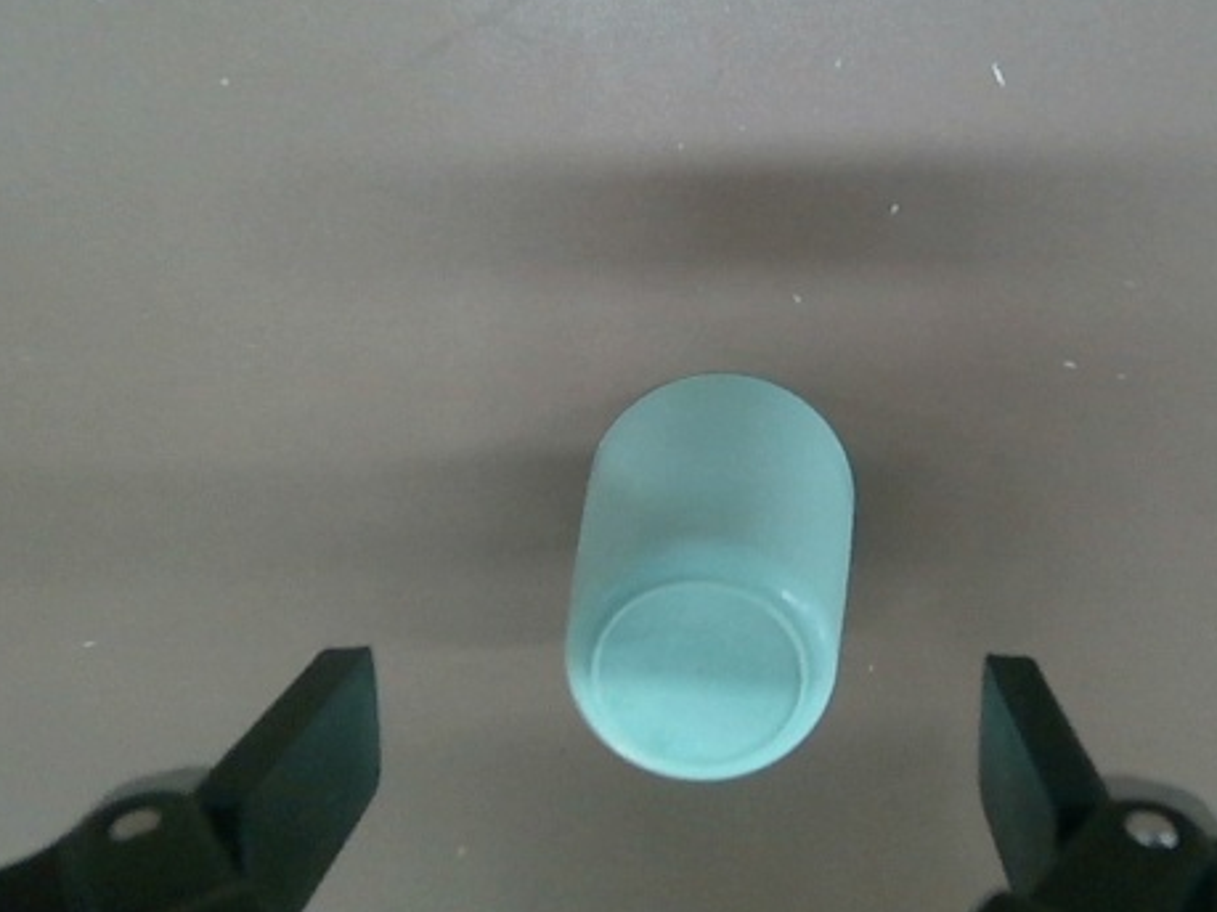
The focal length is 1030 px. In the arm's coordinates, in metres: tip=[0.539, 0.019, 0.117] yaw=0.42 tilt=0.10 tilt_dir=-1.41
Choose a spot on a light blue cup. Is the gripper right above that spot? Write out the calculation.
Light blue cup: at (706, 619)
Spot straight below the gripper: (703, 580)
Error right in the picture ≈ 0.001 m
Error up in the picture ≈ -0.008 m
Picture right, in the arm's axes = (cos(yaw), sin(yaw)) = (cos(0.42), sin(0.42)) = (0.913, 0.408)
Picture up, in the arm's axes = (-sin(yaw), cos(yaw)) = (-0.408, 0.913)
Move = error right × picture right + error up × picture up = 0.001 × (0.913, 0.408) + (-0.008) × (-0.408, 0.913) = (0.004, -0.007) m
New position = tip + move = (0.539, 0.019) + (0.004, -0.007) = (0.543, 0.012) m
Length of the move = √(0.004² + (-0.007)²) = 0.008 m
Lined up (within 0.02 m)? 0.008 < 0.02, so yes
